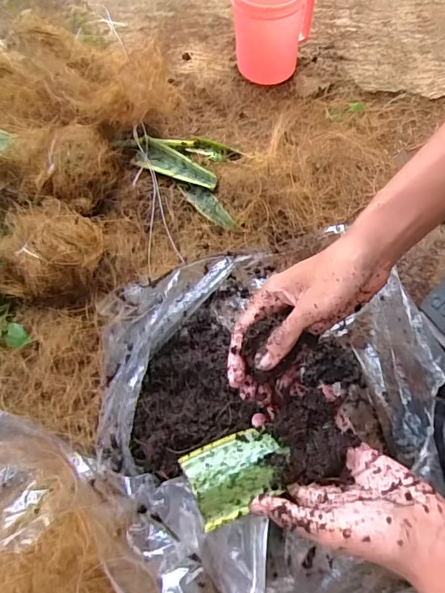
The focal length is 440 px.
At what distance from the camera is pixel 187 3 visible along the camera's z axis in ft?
2.26

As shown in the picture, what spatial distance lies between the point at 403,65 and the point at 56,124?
1.679 feet

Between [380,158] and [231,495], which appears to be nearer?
[231,495]

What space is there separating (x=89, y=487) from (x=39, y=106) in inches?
17.93

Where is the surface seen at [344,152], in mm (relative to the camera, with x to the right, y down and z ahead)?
(174, -206, 588)

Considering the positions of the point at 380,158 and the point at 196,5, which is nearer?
the point at 380,158

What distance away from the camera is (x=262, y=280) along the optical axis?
547 mm

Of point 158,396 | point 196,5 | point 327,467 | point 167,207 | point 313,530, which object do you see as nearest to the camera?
point 313,530

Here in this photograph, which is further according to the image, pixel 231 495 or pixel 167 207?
pixel 167 207

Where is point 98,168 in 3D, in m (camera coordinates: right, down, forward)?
(-0.151, -0.161, 0.543)

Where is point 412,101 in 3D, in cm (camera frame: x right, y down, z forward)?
(28.7, -29.4, 60.1)

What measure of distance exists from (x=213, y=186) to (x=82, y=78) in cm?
21.7

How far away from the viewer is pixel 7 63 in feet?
2.06

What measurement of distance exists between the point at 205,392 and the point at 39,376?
0.594 feet

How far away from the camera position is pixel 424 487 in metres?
0.36

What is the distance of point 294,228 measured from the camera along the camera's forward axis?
1.845ft

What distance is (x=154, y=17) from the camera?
0.68 meters

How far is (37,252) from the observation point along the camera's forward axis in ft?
1.63

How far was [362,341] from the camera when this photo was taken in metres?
0.52

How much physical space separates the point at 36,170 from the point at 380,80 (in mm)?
497

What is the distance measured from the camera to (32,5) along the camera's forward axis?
2.446ft

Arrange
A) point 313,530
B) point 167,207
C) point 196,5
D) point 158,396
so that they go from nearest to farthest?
1. point 313,530
2. point 158,396
3. point 167,207
4. point 196,5

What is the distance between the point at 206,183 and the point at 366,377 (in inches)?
11.95
